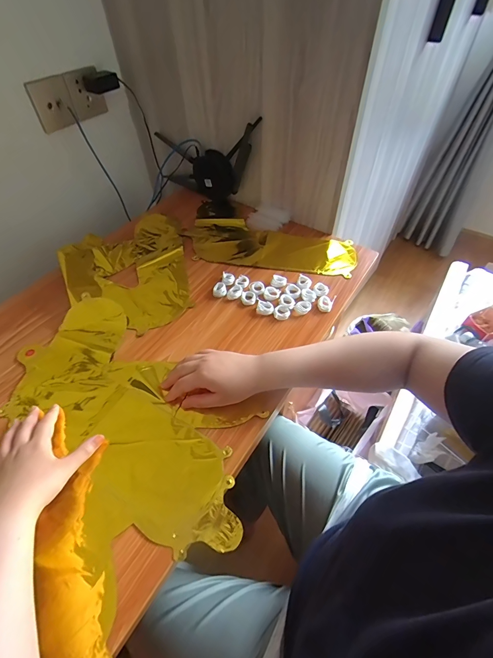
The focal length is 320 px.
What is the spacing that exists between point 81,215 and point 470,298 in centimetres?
126.1

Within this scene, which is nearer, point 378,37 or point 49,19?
point 378,37

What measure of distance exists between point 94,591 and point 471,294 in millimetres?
1155

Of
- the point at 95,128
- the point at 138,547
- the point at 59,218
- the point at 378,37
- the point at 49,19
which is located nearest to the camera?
the point at 138,547

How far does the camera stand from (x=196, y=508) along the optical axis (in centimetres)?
39.3

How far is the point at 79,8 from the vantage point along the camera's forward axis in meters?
0.662

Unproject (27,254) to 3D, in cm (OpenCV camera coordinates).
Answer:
(-69.0, -23.4, 99.4)

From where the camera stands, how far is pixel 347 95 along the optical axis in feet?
1.741

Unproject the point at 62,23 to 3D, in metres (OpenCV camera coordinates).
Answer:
(-0.395, -0.654, 0.676)

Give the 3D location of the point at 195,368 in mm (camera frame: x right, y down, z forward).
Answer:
(-74, 58, 462)

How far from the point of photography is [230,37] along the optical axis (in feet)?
1.857

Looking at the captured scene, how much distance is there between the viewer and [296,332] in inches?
22.34

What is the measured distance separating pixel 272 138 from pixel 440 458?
79.5cm

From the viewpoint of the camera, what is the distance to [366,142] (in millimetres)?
943

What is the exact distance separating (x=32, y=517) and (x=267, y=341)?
1.283ft

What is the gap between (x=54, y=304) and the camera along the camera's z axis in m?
0.613

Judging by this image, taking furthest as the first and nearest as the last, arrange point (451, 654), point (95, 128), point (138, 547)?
1. point (95, 128)
2. point (138, 547)
3. point (451, 654)

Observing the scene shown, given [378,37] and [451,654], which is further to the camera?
[378,37]

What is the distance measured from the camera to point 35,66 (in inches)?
28.28

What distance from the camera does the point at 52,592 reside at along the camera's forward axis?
0.347m

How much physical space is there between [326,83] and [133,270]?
1.621 ft

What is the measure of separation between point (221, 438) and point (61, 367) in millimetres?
299
